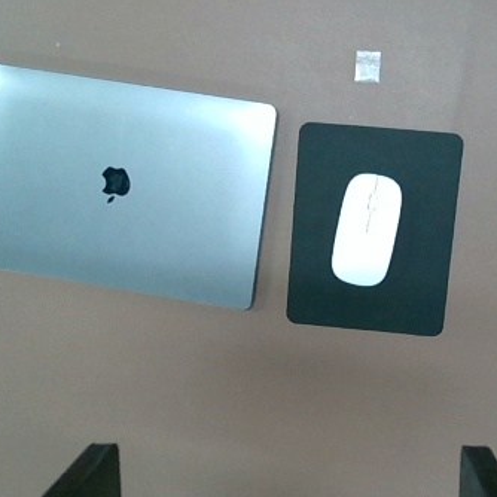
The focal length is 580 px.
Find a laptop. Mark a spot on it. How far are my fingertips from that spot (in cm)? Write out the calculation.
Where the fingertips would meet: pixel (291, 459), depth ≈ 16.4 cm
Laptop: pixel (125, 186), depth ≈ 58.5 cm
Ahead = object depth − fingertip depth = 58.5 − 16.4 = 42.1 cm
Right of the fingertips ≈ -19.5 cm
Down from the fingertips ≈ -11.8 cm
Total distance = √(ahead² + right² + down²) = √(42.1² + (-19.5)² + (-11.8)²) = 47.9 cm
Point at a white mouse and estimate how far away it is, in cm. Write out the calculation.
Location: (363, 241)
Edges: (355, 285), (378, 174)
Span in pixels = √((378 − 355)² + (285 − 174)²) = 113 px
Physical span ≈ 11.5 cm
Distance from the camera = focal length × physical span / span in pixels = 580 × 11.5 / 113 = 59.0 cm
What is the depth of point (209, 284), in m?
0.595
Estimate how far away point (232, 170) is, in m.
0.575
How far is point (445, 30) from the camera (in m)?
0.553
